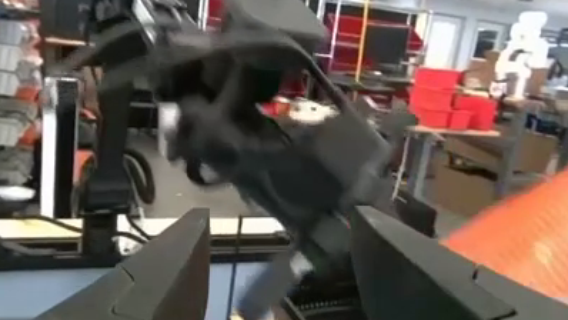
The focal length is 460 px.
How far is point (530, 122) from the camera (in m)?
3.353
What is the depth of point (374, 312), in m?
0.091
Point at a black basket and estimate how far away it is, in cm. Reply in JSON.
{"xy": [320, 315], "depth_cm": 54.3}
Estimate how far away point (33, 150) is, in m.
2.847
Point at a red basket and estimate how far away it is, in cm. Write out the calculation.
Pixel: (437, 79)
Endpoints: (414, 76), (458, 81)
Size in pixels = √((458 - 414)² + (81 - 76)²) = 44 px
Physical size ≈ 25.8 cm
Distance = focal length × physical size / size in pixels = 460 × 25.8 / 44 = 269.7 cm
